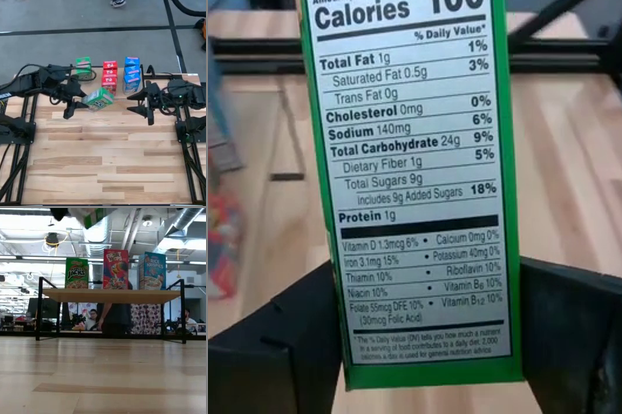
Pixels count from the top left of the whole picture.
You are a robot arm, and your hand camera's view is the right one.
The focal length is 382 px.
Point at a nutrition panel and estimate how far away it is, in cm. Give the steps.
Position in the image: (428, 356)
Edge pixels: (329, 180), (500, 167)
Apparent span = sqrt((500 - 329)**2 + (180 - 167)**2) = 171 px
Physical span ~ 3.8 cm
Distance = focal length * physical span / apparent span = 382 * 3.8 / 171 = 8.5 cm
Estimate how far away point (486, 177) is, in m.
0.085
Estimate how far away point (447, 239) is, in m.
0.087
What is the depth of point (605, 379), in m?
0.063
